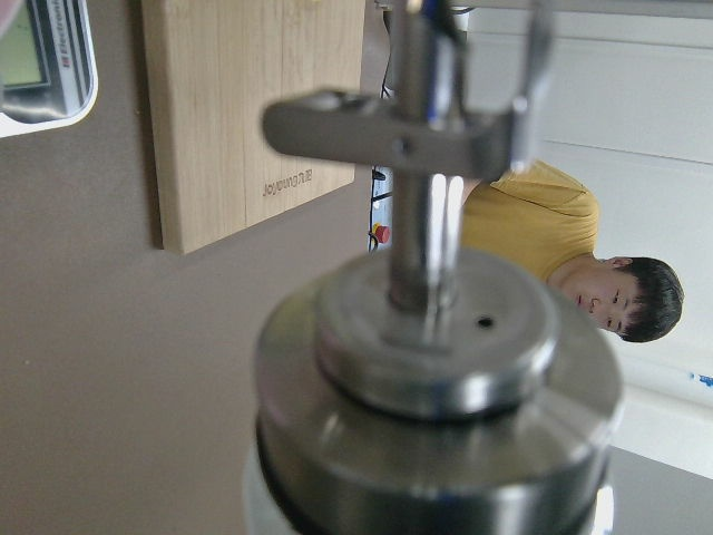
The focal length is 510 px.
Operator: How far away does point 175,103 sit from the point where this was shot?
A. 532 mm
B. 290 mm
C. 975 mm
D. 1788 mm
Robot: B
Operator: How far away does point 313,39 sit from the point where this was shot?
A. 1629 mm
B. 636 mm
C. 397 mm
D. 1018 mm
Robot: C
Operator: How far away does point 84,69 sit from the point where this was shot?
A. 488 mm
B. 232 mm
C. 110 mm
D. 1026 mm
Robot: B
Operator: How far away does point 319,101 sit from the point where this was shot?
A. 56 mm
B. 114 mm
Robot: B
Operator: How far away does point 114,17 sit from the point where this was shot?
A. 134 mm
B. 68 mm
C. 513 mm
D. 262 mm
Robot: D
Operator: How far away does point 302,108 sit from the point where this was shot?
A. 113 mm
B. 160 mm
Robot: A
